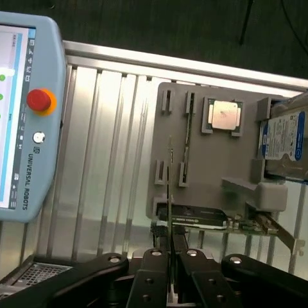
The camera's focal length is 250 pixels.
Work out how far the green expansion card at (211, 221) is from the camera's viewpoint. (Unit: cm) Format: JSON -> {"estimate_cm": 32.5}
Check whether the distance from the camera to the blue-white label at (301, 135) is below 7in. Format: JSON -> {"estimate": false}
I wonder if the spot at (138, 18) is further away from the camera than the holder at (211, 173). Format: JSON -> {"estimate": true}
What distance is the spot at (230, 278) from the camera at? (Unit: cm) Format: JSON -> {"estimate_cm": 9.8}
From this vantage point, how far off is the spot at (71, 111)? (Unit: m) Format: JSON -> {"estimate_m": 0.402}
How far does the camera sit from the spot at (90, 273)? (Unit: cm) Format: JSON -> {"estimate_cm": 8.9}
